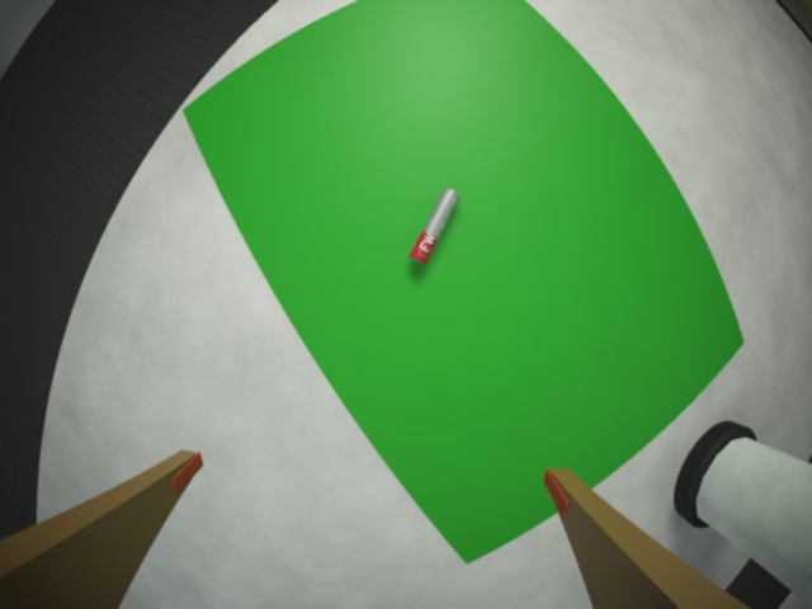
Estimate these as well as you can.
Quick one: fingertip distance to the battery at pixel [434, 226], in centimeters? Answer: 13.7 centimeters
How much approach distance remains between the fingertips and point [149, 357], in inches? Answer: 4.6 inches
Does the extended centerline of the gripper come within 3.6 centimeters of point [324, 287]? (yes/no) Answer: no
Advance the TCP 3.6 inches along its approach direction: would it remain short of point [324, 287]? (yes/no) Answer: yes
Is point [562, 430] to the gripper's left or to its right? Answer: right
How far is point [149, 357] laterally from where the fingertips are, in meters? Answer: left by 0.171 meters
